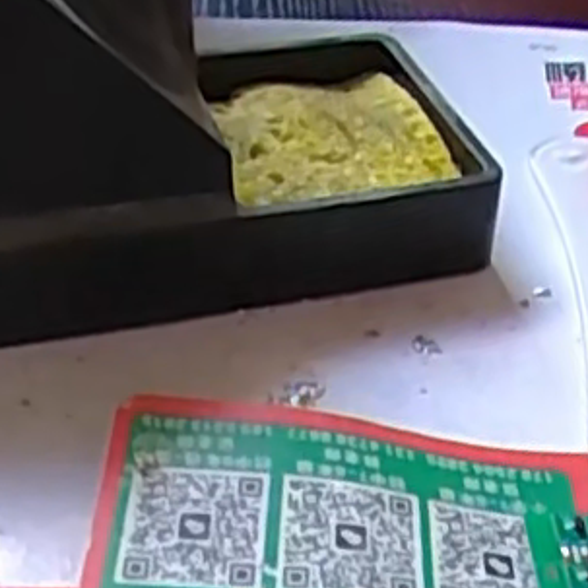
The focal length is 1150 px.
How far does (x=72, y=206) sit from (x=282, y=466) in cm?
6.6

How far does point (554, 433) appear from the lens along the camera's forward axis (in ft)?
0.727

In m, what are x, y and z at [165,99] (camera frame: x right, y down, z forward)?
(-0.024, -0.037, 0.220)

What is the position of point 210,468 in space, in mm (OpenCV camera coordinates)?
(-15, 31, 201)

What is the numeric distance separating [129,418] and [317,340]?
0.169 ft

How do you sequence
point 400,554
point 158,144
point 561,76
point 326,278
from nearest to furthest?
1. point 400,554
2. point 158,144
3. point 326,278
4. point 561,76

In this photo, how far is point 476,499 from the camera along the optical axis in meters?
0.206

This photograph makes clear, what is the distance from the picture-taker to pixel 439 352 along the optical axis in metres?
0.241

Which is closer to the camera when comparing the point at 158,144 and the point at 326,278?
the point at 158,144

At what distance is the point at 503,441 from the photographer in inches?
8.62

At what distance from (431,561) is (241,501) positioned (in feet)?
0.110

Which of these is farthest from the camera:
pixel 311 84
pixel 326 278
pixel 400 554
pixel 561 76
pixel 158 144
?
pixel 561 76

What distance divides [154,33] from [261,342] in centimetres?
6.6

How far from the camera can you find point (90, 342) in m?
0.234

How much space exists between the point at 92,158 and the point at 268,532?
80 millimetres

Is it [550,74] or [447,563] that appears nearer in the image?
[447,563]

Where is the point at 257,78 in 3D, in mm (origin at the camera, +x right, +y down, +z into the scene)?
(-9, -54, 288)

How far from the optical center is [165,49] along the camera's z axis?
0.223 metres

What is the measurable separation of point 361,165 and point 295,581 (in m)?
0.110

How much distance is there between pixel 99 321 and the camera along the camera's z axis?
235mm

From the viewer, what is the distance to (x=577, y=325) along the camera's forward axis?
0.248 m

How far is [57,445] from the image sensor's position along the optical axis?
0.696 feet

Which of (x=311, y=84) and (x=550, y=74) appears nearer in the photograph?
(x=311, y=84)
